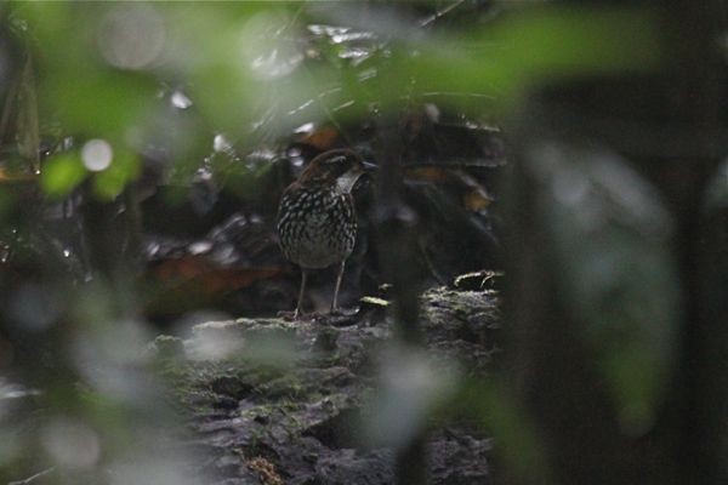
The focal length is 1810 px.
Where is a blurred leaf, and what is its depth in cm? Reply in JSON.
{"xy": [613, 269], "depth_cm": 88.7}
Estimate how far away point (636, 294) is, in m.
0.890
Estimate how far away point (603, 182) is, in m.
0.888
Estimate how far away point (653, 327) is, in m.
0.887
